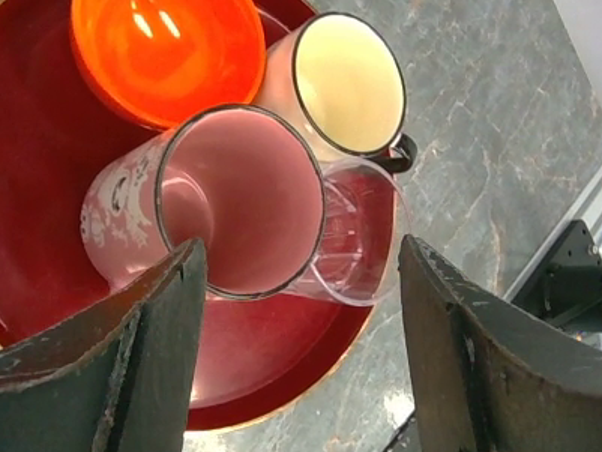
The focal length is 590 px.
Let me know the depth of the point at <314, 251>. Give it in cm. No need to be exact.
28 cm
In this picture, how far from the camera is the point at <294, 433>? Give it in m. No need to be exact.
0.41 m
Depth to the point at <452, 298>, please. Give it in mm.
103 mm
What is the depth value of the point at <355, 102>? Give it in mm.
391 mm
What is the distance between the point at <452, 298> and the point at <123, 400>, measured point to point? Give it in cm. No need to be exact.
6 cm
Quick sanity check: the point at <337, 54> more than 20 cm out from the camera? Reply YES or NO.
YES
